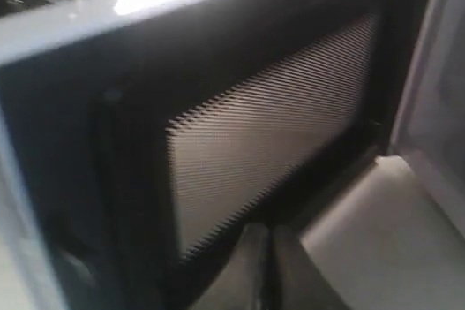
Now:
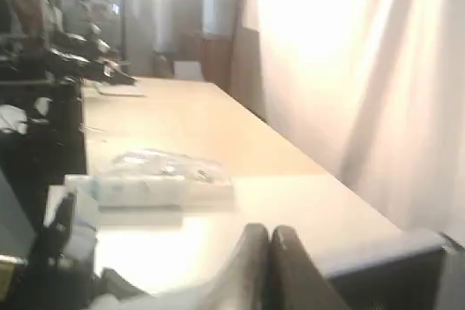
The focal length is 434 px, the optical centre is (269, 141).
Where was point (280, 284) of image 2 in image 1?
on the gripper
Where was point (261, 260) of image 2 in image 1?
on the gripper
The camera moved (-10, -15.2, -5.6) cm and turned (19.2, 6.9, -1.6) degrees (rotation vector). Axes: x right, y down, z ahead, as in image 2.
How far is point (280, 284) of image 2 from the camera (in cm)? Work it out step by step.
In image 1: it moves with the camera, so can't triangulate
Depth by eye ≈ 8.9 cm
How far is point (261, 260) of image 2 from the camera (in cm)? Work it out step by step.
In image 1: it moves with the camera, so can't triangulate
Depth by eye ≈ 9.6 cm
